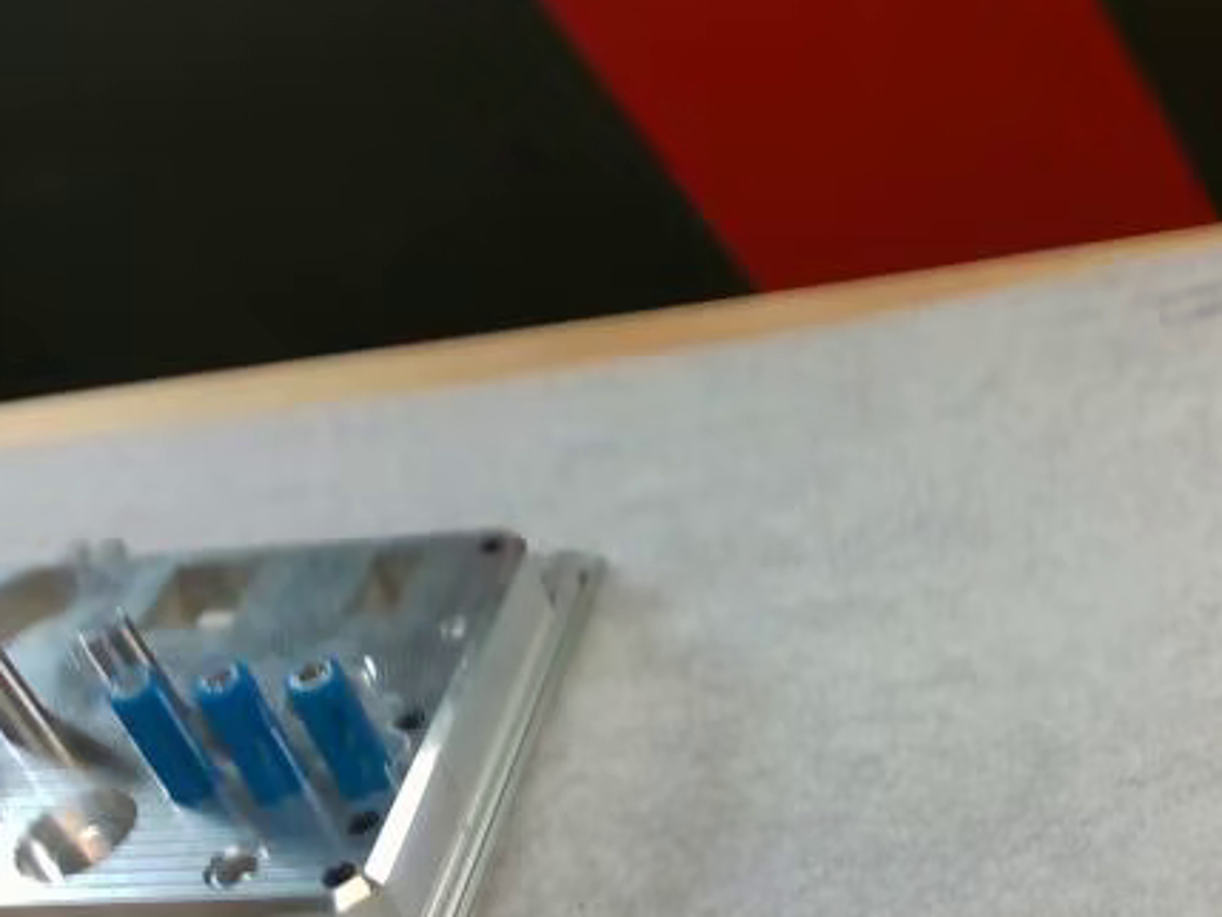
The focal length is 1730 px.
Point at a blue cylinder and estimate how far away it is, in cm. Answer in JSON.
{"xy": [323, 696], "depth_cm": 52.5}
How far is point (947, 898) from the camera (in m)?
0.543
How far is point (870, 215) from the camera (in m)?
1.149
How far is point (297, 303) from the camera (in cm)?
122.1
